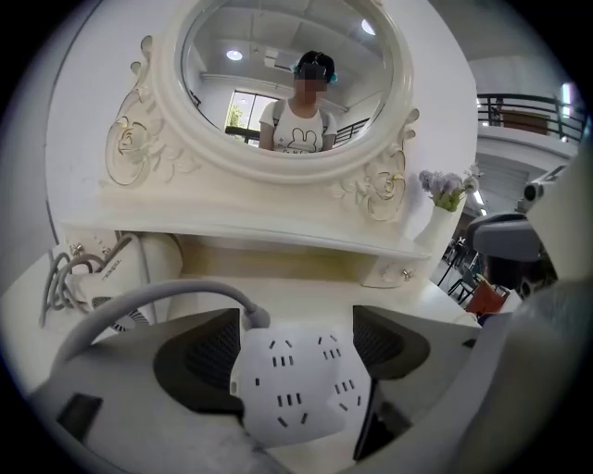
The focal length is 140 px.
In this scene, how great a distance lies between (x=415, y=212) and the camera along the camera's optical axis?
0.385 metres

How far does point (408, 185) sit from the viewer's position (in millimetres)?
332

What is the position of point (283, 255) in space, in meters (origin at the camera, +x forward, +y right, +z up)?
(0.279, -0.026, -0.037)

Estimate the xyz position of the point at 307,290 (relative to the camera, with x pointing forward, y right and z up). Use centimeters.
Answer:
(21.4, 1.7, -8.5)

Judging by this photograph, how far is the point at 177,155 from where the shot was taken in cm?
17.0

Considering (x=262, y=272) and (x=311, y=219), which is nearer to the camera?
(x=262, y=272)

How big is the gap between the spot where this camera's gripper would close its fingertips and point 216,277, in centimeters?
15.0

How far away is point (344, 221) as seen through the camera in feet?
0.963

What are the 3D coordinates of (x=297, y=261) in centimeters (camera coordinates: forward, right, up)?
(27.1, 0.2, -4.9)

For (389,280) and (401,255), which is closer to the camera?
(401,255)

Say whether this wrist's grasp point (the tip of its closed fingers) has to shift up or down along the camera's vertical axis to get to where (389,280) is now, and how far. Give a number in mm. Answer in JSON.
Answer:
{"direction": "down", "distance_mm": 32}

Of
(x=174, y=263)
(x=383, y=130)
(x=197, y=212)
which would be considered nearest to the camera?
(x=174, y=263)

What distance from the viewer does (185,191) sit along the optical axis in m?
0.201

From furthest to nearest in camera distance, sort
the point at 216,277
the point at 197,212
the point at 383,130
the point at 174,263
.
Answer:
the point at 383,130 > the point at 216,277 > the point at 197,212 > the point at 174,263

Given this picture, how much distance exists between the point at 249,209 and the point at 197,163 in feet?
0.396

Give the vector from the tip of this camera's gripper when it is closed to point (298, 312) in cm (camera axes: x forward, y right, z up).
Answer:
(6.3, -0.5, -4.8)

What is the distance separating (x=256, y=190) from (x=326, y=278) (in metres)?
0.201

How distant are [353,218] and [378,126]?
0.679 feet

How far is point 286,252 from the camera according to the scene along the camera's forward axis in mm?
286

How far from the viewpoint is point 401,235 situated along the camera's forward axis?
0.406 meters

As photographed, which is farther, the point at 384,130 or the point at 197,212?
the point at 384,130

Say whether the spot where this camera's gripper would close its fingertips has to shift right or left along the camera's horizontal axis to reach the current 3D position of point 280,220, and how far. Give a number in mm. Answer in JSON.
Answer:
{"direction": "left", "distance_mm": 32}

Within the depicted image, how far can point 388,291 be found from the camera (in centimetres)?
24.7

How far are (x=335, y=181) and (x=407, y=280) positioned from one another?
0.261m

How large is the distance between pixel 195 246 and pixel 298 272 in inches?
7.89

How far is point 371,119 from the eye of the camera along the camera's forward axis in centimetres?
22.5

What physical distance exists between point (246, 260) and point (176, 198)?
0.562 feet
